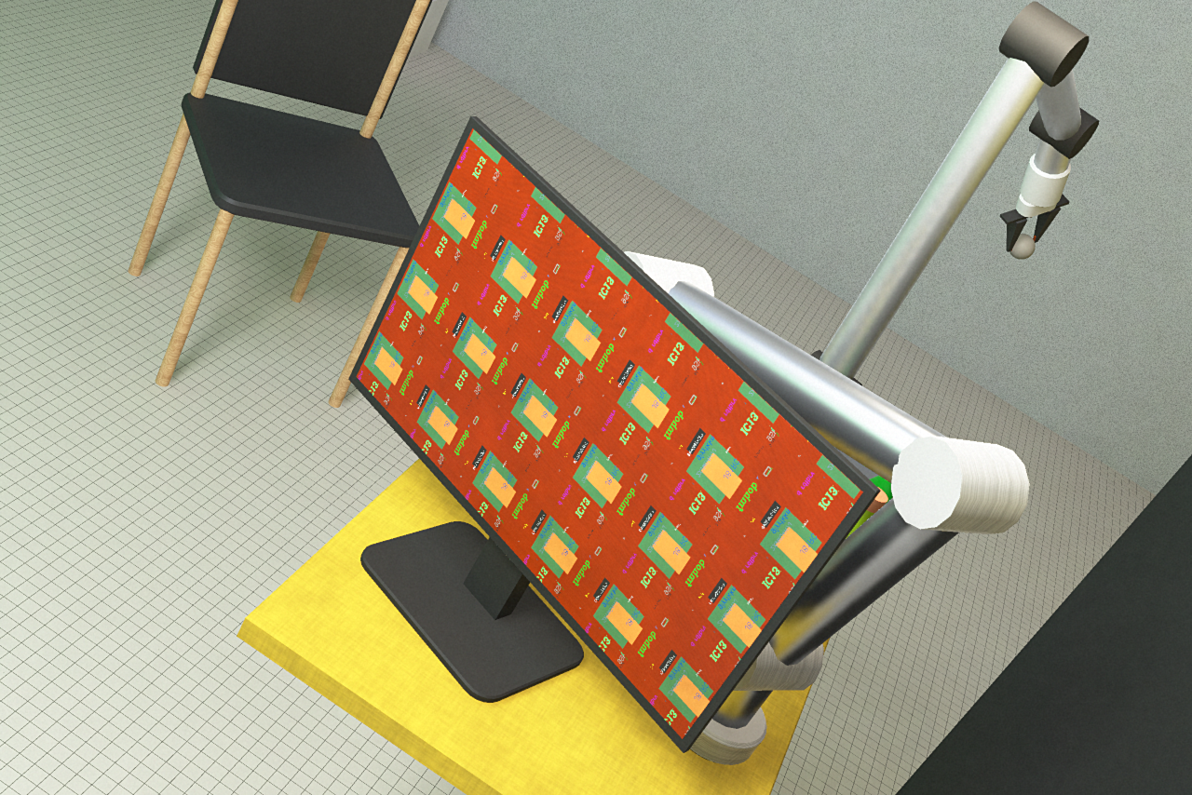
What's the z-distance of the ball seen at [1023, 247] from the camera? around 7 feet
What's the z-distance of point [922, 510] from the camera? around 4 feet
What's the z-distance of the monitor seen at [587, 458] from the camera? around 5 feet
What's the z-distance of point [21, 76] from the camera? around 12 feet
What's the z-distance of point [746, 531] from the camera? around 4 feet
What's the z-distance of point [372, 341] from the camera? around 5 feet
